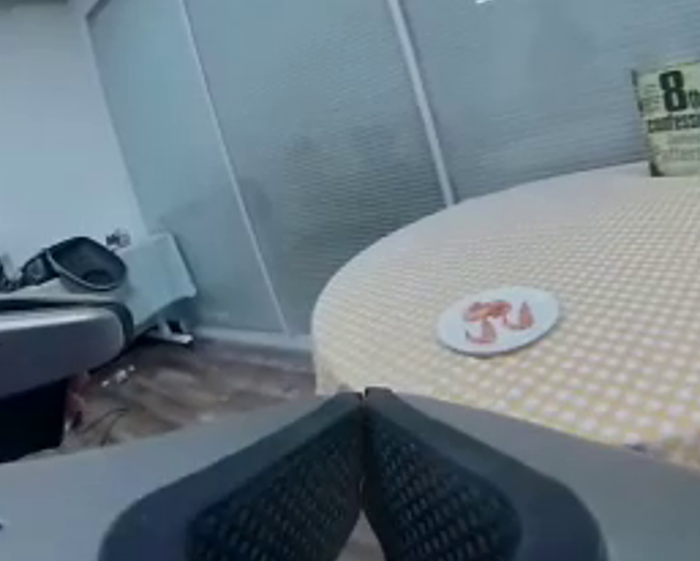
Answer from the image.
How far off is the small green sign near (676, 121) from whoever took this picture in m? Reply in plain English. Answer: 0.69 meters or so.
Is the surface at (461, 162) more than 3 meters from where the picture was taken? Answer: no
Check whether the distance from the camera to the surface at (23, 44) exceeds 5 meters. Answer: no
